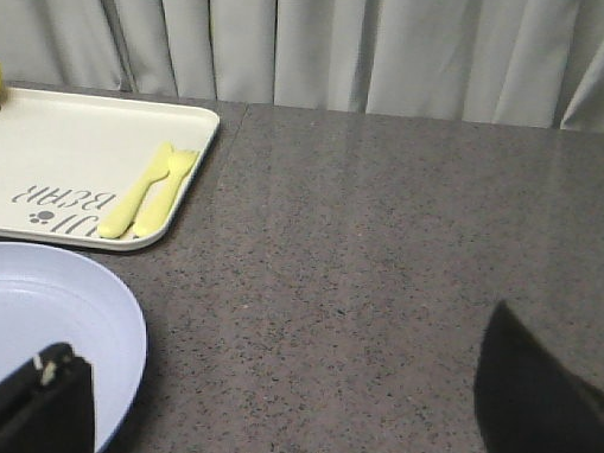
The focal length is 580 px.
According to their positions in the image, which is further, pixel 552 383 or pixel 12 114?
pixel 12 114

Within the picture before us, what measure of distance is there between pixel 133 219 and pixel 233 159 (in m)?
0.143

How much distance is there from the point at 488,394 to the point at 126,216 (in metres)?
0.410

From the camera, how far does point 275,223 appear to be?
1.636 ft

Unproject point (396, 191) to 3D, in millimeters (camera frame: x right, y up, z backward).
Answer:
(89, 33, -559)

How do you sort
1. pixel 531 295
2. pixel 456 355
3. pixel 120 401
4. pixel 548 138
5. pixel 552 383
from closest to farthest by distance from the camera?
pixel 552 383 → pixel 120 401 → pixel 456 355 → pixel 531 295 → pixel 548 138

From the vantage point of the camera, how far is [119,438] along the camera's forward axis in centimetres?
31.8

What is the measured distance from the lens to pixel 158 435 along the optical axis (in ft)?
1.053

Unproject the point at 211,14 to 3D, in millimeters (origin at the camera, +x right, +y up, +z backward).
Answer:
(-103, 243, -664)

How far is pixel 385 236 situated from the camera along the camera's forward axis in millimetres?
494

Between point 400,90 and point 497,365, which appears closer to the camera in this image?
point 497,365

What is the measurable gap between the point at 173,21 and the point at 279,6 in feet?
0.408

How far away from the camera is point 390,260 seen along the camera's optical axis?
469 mm

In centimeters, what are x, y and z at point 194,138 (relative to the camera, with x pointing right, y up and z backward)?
(-11.4, 9.4, -61.1)

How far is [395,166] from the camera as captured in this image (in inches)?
23.58

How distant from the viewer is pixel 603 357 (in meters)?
0.399

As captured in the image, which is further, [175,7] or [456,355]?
[175,7]

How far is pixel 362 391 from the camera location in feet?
1.175

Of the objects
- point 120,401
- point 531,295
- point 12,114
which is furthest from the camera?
point 12,114

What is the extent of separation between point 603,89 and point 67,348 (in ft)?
2.329

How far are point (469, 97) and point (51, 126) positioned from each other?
0.471 metres

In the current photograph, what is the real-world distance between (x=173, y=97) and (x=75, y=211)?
0.889 ft

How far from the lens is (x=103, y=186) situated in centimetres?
52.1
